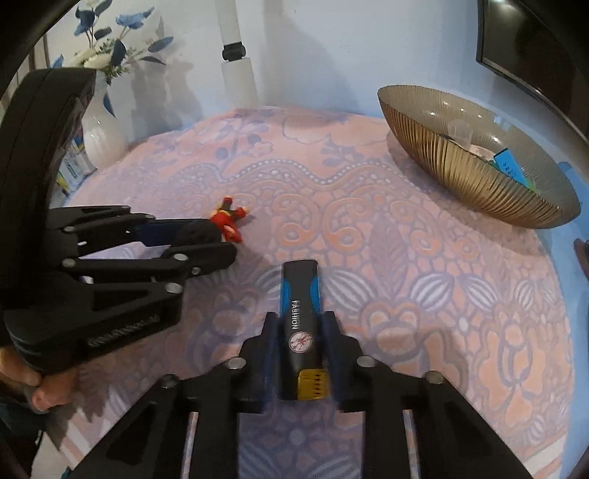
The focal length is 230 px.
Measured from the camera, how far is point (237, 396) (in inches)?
2.58

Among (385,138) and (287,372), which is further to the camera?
(385,138)

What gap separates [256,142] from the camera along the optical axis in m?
0.249

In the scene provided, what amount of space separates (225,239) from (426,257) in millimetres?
145

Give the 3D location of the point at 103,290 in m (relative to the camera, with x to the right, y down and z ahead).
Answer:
(-0.073, 0.011, 0.062)

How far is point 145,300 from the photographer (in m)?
0.070

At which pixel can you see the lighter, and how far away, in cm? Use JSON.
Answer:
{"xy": [301, 324], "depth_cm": 11.3}

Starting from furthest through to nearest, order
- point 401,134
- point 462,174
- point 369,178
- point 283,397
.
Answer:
point 369,178, point 401,134, point 462,174, point 283,397

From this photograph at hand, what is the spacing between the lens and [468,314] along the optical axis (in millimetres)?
113

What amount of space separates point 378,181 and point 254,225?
12.0cm

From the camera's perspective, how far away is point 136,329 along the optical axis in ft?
0.213

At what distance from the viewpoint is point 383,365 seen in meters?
0.075

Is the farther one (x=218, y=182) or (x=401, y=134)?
(x=218, y=182)

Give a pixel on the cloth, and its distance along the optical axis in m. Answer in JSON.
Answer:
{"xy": [368, 221], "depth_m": 0.166}

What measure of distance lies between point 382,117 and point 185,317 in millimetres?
427

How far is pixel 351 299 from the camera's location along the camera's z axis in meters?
0.131

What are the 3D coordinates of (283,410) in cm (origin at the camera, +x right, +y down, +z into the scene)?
(-0.7, 7.7, 9.7)

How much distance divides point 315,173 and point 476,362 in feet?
0.674

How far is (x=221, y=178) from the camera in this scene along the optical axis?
0.217m
